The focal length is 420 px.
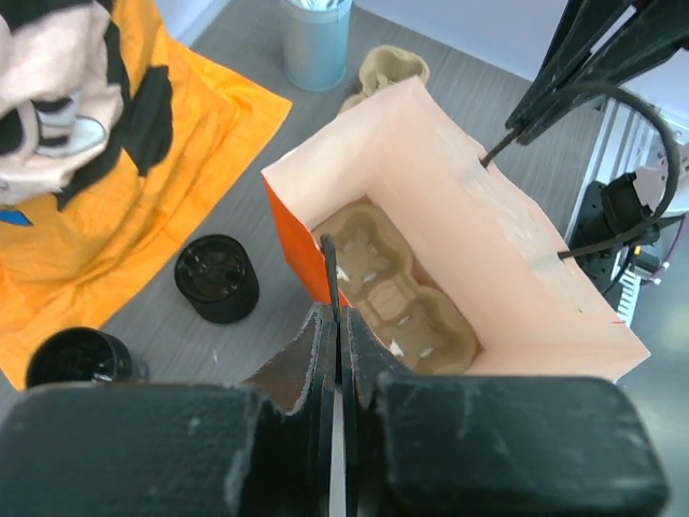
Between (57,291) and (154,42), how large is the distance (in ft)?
1.11

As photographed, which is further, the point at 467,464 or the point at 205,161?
the point at 205,161

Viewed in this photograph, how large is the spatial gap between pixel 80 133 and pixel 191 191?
0.698ft

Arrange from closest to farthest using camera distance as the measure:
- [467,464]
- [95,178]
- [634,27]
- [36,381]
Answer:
[467,464]
[634,27]
[36,381]
[95,178]

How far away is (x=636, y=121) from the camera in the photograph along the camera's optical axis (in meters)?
0.74

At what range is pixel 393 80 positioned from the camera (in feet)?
2.32

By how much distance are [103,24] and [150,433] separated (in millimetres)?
482

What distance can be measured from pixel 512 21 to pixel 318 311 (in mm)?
768

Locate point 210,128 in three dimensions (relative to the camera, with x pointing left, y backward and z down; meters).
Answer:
(0.197, -0.614, -0.192)

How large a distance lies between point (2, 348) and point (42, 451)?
0.65 metres

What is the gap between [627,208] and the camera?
52.4 cm

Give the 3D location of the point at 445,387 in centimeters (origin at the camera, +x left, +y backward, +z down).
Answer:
(-0.8, -3.4, 1.0)

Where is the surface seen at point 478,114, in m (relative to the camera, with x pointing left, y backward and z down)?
(-0.230, -0.726, -0.252)

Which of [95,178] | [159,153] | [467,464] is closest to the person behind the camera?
[467,464]

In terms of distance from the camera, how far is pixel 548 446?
31mm

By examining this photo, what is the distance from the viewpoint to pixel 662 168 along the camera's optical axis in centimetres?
47.8

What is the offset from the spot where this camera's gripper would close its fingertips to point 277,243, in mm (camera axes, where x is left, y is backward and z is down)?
(96, -469, -43)

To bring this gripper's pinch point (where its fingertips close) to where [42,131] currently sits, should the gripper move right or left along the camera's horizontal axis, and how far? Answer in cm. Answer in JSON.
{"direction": "left", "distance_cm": 27.1}

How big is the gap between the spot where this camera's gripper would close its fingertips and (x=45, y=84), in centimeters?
34.7

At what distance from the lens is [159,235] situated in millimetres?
603

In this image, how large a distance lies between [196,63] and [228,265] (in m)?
0.35

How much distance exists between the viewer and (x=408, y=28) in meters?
0.79

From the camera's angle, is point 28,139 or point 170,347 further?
point 170,347

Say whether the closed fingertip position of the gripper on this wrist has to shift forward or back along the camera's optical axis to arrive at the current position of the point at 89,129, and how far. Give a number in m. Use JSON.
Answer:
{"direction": "forward", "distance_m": 0.275}

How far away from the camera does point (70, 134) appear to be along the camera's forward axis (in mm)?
411

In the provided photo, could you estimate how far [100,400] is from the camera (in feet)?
0.11

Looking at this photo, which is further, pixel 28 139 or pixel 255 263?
pixel 255 263
